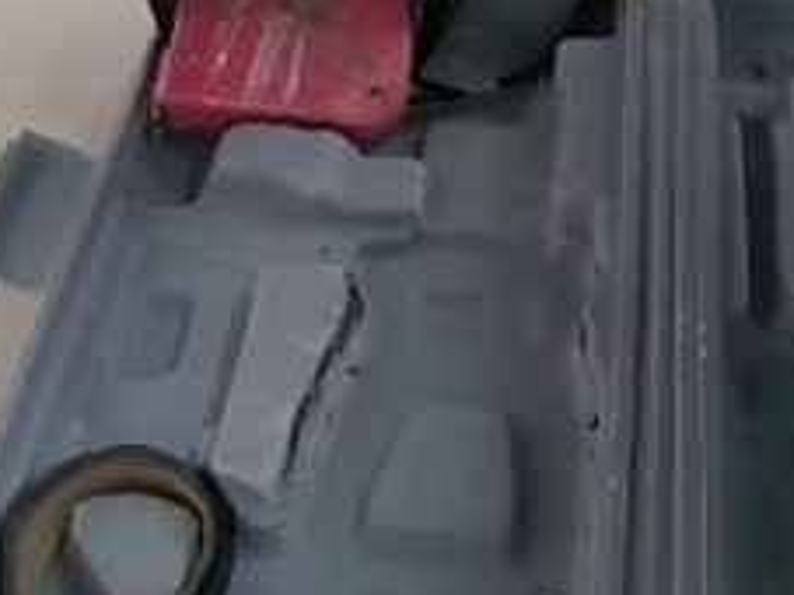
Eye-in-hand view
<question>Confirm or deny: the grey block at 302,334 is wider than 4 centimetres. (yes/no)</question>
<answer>no</answer>
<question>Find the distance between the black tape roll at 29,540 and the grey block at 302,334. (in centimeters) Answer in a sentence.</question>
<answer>The segment joining the black tape roll at 29,540 and the grey block at 302,334 has a length of 6.6 centimetres.</answer>
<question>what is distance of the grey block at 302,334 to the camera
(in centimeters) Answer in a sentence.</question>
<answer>The grey block at 302,334 lies at roughly 28.2 centimetres from the camera.</answer>
